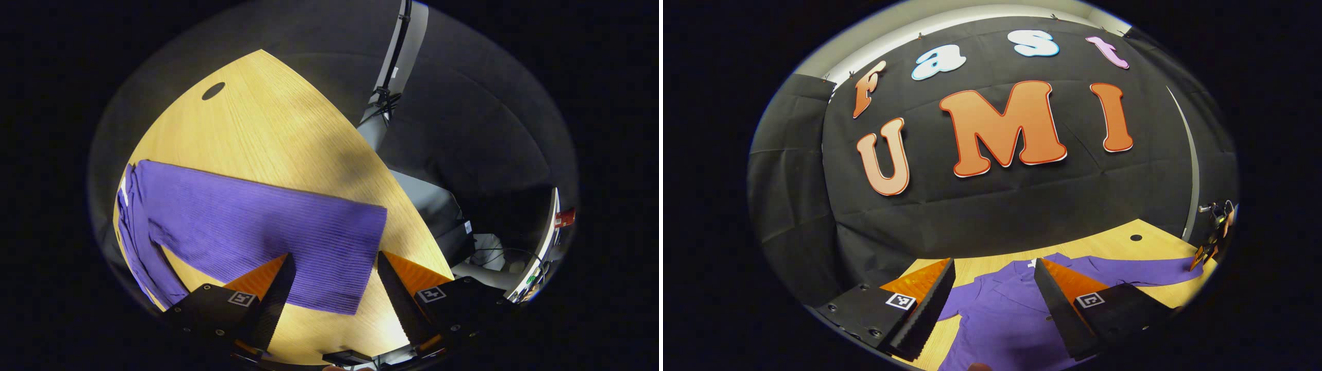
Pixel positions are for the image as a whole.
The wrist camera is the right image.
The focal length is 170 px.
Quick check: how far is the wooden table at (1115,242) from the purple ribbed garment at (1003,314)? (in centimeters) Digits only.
52.3

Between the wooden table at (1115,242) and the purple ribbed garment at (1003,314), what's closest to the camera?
purple ribbed garment

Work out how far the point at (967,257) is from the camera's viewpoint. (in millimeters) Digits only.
720

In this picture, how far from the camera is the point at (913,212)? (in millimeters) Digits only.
646

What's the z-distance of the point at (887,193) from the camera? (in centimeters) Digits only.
62.4

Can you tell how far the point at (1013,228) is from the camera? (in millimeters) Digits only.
634

